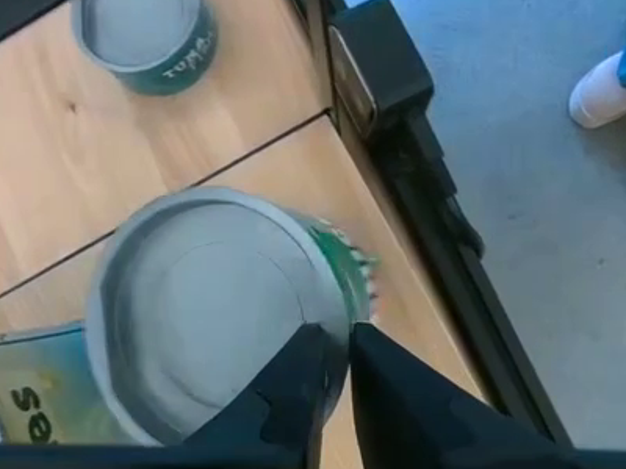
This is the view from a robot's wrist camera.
What's the range from the camera to pixel 479,321 (centimeters)?
Answer: I'd say 24 cm.
In this photo, does the grey-topped can seen at 212,307 lie less than 20 cm from the point the shot was taken from?
Answer: Yes.
the depth at pixel 345,63 (centimeters)?
Answer: About 21 cm from the camera.
What's the range from the camera to pixel 485,179 (centimeters)?
Answer: Roughly 111 cm from the viewpoint.
The grey-topped can seen at 212,307 from pixel 600,304, distance (centimeters)?
Answer: My estimate is 113 cm.
